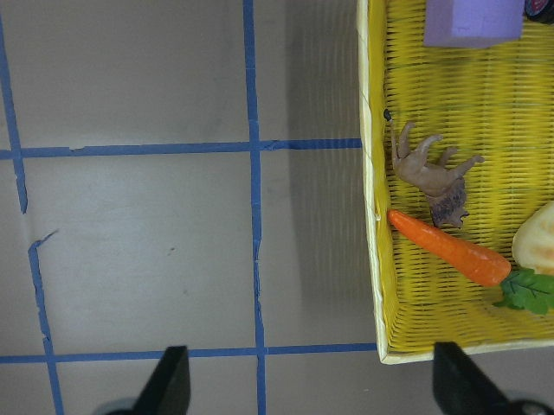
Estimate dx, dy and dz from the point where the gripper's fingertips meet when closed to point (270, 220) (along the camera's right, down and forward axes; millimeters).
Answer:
(-20, -45, 270)

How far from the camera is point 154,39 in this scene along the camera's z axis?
386mm

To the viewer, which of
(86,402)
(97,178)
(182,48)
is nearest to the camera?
(182,48)

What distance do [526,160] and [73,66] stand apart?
466mm

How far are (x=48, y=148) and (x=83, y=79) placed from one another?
7.9 centimetres

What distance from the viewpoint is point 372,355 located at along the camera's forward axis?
472 mm

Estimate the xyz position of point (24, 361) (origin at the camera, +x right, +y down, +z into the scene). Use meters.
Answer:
(-0.294, 0.178, 0.463)

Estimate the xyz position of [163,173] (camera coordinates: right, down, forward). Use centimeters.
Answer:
(-11.9, -3.7, 41.6)

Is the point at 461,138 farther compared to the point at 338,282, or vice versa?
the point at 338,282

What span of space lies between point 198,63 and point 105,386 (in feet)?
1.259

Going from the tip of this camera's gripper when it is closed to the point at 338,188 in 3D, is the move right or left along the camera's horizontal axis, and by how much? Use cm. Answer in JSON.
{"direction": "right", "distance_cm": 5.2}

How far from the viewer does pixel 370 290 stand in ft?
1.482

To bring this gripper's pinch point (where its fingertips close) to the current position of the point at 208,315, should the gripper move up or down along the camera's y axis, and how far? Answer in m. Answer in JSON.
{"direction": "down", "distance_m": 0.063}

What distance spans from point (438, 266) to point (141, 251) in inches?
12.71

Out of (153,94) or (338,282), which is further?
(338,282)

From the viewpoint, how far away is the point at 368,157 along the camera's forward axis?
34.7 centimetres

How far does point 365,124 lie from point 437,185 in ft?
0.335

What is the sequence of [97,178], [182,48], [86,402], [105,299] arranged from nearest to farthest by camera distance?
[182,48] → [97,178] → [105,299] → [86,402]

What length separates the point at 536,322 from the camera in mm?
411

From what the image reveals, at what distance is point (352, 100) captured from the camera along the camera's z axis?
15.89 inches

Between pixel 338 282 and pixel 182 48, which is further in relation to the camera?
pixel 338 282

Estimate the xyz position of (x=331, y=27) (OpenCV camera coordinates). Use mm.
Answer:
(52, -175, 387)

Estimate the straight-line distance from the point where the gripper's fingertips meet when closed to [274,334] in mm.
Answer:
314

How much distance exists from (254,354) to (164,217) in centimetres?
19.0

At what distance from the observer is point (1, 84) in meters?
0.392

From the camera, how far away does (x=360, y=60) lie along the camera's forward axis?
33.6cm

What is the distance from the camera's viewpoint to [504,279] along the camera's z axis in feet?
1.373
